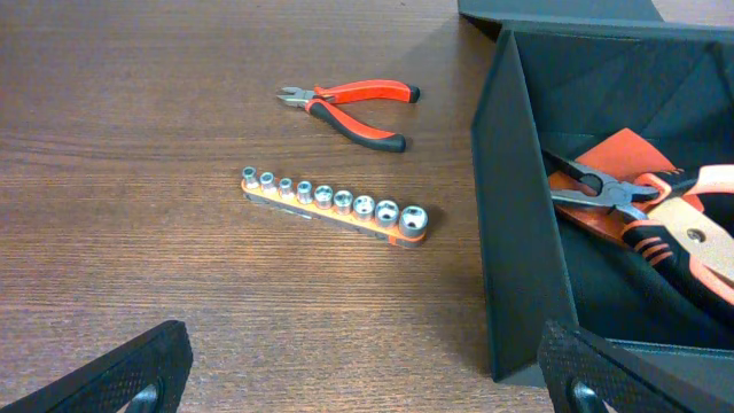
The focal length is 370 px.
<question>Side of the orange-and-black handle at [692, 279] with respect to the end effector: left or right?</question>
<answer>right</answer>
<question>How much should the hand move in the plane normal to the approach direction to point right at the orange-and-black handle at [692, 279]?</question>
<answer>right 17.4 cm; down 4.9 cm</answer>
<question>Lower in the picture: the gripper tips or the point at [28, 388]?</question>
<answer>the point at [28, 388]</answer>
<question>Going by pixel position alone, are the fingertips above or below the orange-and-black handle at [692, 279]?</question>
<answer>below</answer>
